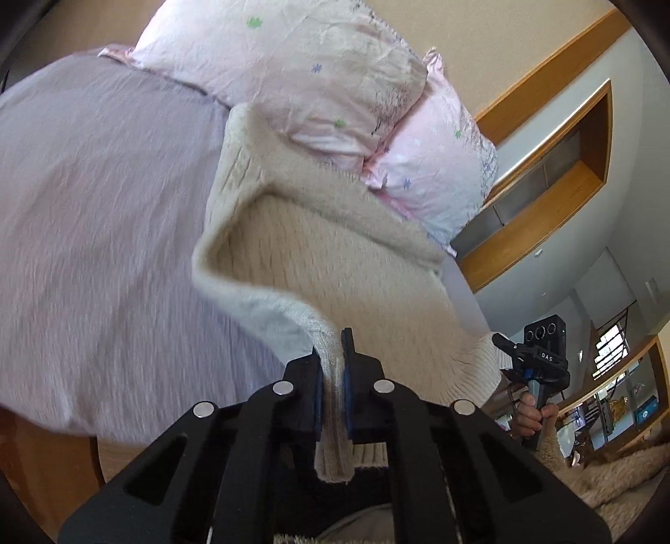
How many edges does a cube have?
A cube has 12 edges.
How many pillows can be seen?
Two pillows.
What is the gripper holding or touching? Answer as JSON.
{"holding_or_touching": "cream knitted fabric"}
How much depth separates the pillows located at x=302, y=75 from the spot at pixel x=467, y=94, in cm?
Looks like 23.3 centimeters.
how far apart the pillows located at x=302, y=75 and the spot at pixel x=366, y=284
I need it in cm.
I'd say 34.1 centimeters.
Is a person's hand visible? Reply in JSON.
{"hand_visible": true}
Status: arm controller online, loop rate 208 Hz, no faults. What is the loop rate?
The loop rate is 208 Hz.
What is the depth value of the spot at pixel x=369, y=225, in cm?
37.9 centimeters from the camera.
